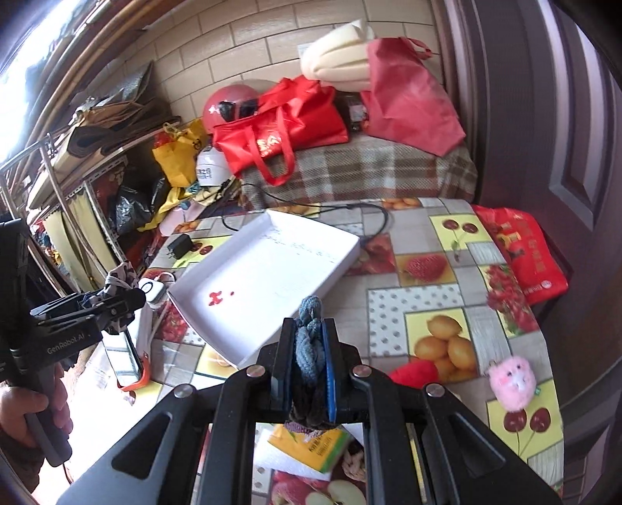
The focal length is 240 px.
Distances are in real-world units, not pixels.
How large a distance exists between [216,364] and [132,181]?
1.032 m

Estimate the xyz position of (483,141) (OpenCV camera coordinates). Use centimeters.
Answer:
(50.2, -34.8, 49.0)

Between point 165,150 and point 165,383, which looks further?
point 165,150

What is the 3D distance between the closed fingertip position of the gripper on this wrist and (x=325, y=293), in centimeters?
26.2

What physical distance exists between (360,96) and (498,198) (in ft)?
1.794

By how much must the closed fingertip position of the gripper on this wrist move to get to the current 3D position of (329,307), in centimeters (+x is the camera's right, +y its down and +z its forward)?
(3.2, 3.5, 24.8)

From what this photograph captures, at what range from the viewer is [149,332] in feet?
1.268

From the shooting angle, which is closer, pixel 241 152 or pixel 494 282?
pixel 494 282

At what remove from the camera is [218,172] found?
31.79 inches

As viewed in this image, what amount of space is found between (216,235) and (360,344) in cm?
48.5

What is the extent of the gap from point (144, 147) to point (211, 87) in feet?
1.602

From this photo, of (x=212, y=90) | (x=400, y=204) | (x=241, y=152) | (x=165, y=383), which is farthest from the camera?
(x=212, y=90)

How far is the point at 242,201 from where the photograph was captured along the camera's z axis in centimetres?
79.1

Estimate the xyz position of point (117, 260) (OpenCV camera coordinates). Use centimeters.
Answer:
(-97.1, -1.3, 93.6)

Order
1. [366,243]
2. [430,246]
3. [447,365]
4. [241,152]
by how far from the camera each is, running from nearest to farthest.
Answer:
[447,365], [430,246], [366,243], [241,152]

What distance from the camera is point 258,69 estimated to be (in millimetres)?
727

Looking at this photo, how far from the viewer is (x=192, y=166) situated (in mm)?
834

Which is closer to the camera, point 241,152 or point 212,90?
point 241,152

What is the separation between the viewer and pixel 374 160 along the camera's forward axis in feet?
1.998

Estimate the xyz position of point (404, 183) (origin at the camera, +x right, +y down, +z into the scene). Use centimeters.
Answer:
(26.7, -22.2, 61.3)

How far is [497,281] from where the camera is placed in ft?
1.065

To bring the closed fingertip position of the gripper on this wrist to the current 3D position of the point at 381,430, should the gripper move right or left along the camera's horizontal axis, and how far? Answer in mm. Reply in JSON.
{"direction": "right", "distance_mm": 17}

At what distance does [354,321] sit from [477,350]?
0.633 ft

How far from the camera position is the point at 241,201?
796 mm

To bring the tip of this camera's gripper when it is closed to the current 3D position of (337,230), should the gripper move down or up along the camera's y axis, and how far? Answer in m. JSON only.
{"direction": "up", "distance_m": 0.098}

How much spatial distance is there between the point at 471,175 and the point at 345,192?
39.0cm

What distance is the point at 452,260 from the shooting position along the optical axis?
38.9 centimetres
